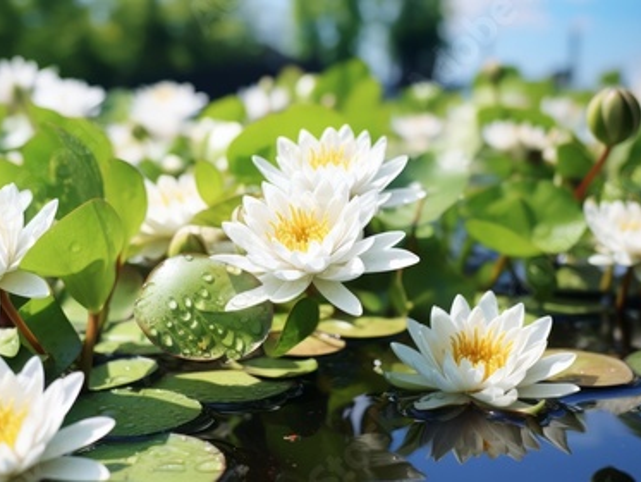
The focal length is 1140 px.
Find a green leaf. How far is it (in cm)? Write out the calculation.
Position in the image: (222, 386)
Endpoints: (157, 384), (287, 389)
Span in pixels = sqrt((287 - 157)^2 + (389 - 384)^2) = 130 px
Physical span: about 7.9 cm
Depth = focal length * physical span / span in pixels = 1140 * 7.9 / 130 = 69.3 cm
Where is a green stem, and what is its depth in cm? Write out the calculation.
Position in the image: (90, 343)
Endpoints: (85, 386), (95, 312)
Span in pixels = sqrt((95 - 85)^2 + (386 - 312)^2) = 75 px
Physical span: about 4.4 cm
Depth = focal length * physical span / span in pixels = 1140 * 4.4 / 75 = 66.9 cm
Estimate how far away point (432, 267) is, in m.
0.80
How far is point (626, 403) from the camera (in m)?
0.67
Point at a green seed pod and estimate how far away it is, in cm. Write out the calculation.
Position in the image: (614, 116)
Endpoints: (607, 145), (621, 88)
Span in pixels = sqrt((621 - 607)^2 + (145 - 88)^2) = 59 px
Physical span: about 4.4 cm
Depth = focal length * physical span / span in pixels = 1140 * 4.4 / 59 = 85.0 cm
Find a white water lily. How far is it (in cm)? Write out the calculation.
Position in the image: (310, 245)
Endpoints: (213, 257), (415, 255)
Span in pixels = sqrt((415 - 213)^2 + (257 - 255)^2) = 202 px
Physical span: about 11.1 cm
Depth = focal length * physical span / span in pixels = 1140 * 11.1 / 202 = 62.6 cm
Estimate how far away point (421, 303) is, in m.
0.79
